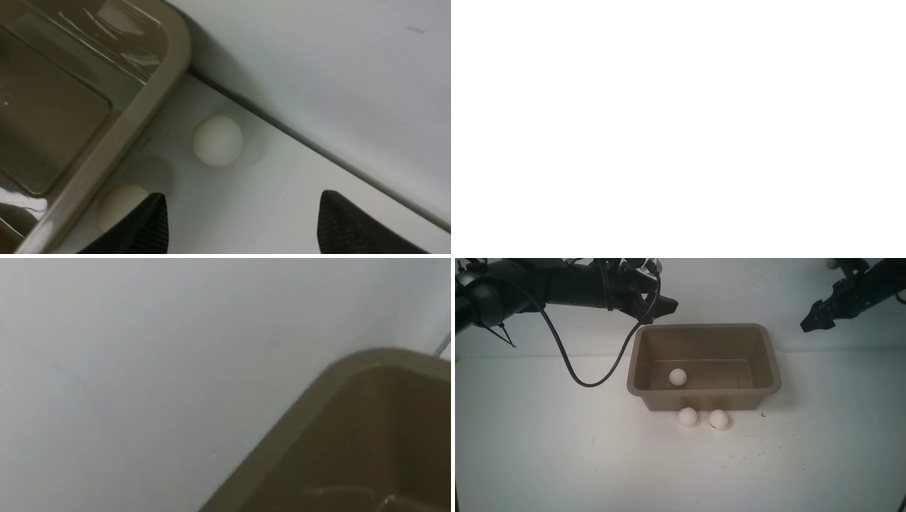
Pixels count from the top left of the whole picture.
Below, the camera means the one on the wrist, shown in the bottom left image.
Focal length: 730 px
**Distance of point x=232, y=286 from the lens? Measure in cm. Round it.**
Approx. 26 centimetres.

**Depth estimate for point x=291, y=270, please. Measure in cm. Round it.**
Approx. 29 centimetres.

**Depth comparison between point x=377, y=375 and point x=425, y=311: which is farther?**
Point x=425, y=311.

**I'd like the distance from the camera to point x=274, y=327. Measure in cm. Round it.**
Approx. 29 centimetres.

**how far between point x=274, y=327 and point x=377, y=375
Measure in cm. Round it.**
Approx. 10 centimetres.

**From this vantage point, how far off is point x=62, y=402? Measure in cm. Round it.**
Approx. 21 centimetres.

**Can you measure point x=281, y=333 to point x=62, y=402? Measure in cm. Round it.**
Approx. 11 centimetres.

